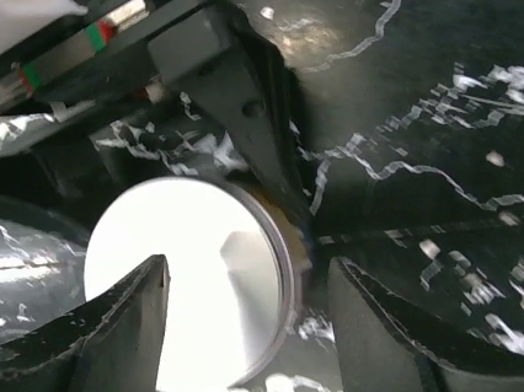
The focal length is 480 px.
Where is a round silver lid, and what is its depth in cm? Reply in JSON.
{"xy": [228, 311], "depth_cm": 17.4}
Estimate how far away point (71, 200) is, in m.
0.203
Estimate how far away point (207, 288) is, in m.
0.176
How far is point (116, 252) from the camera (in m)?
0.188
